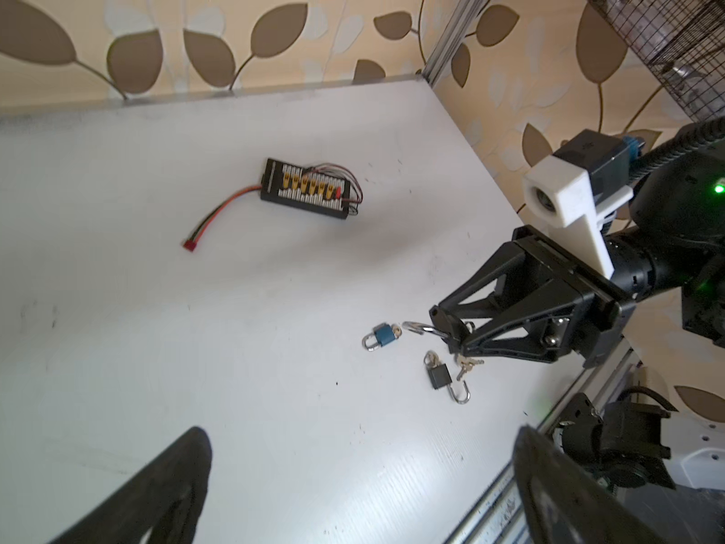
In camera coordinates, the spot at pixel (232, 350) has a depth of 377 mm.
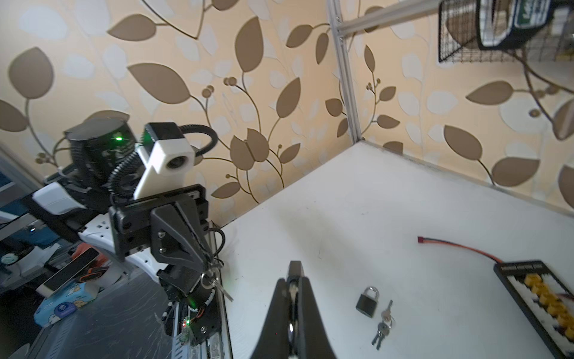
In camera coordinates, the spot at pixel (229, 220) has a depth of 842 mm.
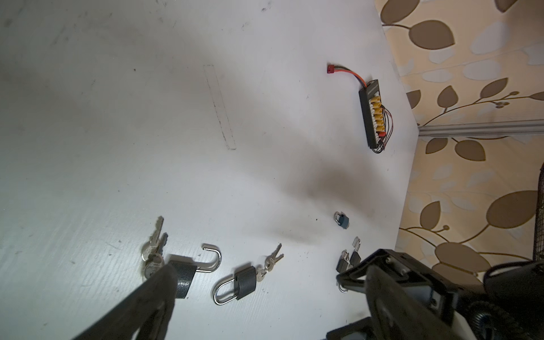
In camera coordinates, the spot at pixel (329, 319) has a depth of 428 mm.
